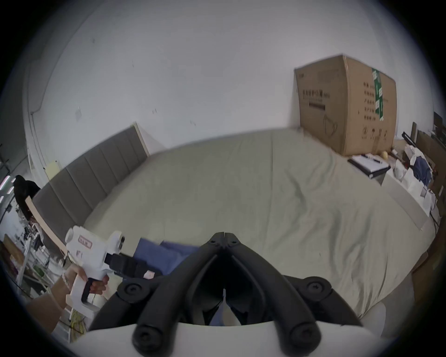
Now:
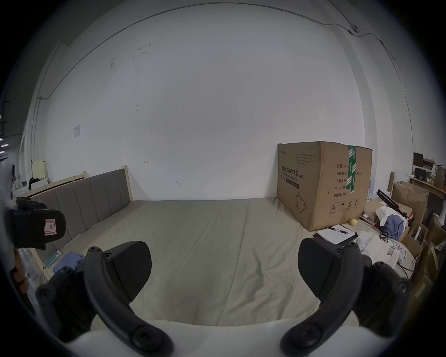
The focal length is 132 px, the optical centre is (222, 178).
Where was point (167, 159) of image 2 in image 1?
[176, 102]
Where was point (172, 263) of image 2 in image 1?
[196, 198]
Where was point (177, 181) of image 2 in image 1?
[191, 121]
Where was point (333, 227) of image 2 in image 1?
[366, 155]
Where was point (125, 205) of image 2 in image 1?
[142, 160]
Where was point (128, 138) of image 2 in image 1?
[130, 95]
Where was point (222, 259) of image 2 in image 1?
[253, 185]
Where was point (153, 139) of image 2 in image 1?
[156, 87]
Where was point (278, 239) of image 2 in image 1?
[311, 161]
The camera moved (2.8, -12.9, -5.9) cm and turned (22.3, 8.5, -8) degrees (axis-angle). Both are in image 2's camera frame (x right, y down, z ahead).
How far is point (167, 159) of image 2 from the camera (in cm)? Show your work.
Same point in image 1: (176, 102)
Lens distortion: too large to triangulate
Depth by eye: about 114.1 cm
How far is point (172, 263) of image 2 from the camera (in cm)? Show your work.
Same point in image 1: (196, 198)
Lens distortion: too large to triangulate
Depth by eye: about 45.2 cm
